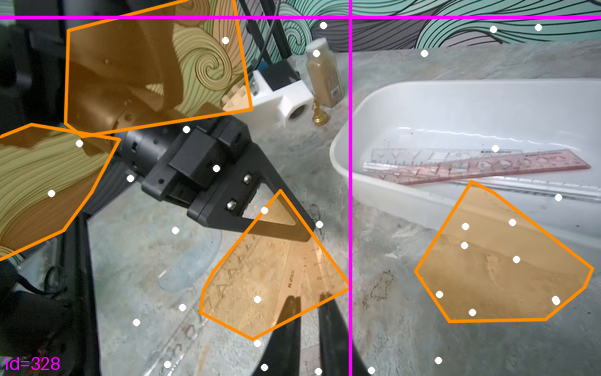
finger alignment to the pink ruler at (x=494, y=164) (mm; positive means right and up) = [+198, +6]
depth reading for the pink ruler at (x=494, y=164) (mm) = 223
